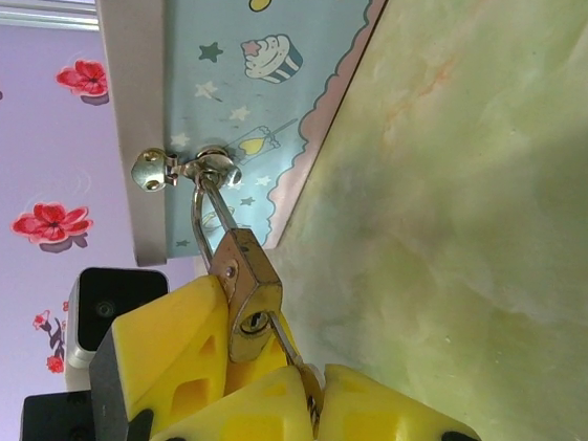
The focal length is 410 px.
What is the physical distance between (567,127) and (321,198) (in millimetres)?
109

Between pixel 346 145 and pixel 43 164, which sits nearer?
pixel 346 145

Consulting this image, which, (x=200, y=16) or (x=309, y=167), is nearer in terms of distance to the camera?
(x=200, y=16)

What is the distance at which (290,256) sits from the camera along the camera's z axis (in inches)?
8.45

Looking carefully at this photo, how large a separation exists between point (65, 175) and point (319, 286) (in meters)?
0.69

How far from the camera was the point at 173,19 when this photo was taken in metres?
0.10

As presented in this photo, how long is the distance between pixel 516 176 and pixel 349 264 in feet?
0.26

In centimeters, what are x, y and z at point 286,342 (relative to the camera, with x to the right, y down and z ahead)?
(-0.2, 3.3, 11.0)

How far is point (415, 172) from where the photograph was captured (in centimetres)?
11.0

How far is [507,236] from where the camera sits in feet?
0.27

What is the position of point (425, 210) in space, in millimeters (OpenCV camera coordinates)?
(35, -3, 108)

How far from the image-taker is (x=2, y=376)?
0.64 metres

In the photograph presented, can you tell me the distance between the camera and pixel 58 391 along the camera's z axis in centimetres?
66.1

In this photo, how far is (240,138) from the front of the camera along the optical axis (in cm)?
14.8

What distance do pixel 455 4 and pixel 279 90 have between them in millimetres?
59

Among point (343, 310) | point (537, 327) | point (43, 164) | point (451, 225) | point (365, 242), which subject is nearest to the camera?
point (537, 327)

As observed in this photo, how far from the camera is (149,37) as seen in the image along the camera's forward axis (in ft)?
0.35

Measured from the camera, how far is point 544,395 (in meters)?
0.08

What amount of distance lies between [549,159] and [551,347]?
3.5 cm

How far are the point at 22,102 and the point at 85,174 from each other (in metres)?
0.16

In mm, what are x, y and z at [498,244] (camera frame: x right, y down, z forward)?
(43, 5, 85)

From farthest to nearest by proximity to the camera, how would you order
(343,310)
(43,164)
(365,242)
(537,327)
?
(43,164) > (343,310) > (365,242) > (537,327)

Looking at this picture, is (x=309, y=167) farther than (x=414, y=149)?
Yes
